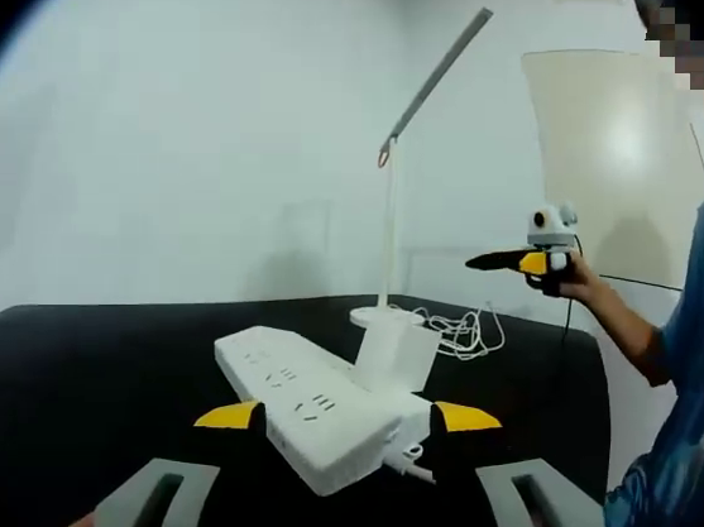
Q: Using depth, how far is the spot at pixel column 544, row 236 from the spot at pixel column 472, row 91, in centimetres?
A: 74.1 centimeters
Q: How far is the spot at pixel column 129, row 370 from where the picture was taken, in centimetres?
A: 20.0 centimeters
Q: The spot at pixel column 204, row 223 is less than 40 centimeters from camera, true? Yes or no?
A: no
Q: I want to know how far the spot at pixel column 436, row 137 is from the camera. Give it in centimetres.
A: 88.8 centimeters
Q: Tell me how far into the scene the spot at pixel column 472, row 91 sits, measured from the camera. Give it in centimetres.
A: 75.3 centimeters
Q: Am I right that the spot at pixel column 429, row 175 is closer to the camera than the spot at pixel column 544, row 236, or not? Yes or no?
A: no
Q: What's the 3D distance the spot at pixel column 219, row 420 to the spot at pixel column 436, row 137, in centimetres?
A: 103.8 centimeters
Q: Please estimate how far the spot at pixel column 429, row 175 lies from the spot at pixel column 204, row 223. Give it in centimetres.
A: 76.5 centimeters
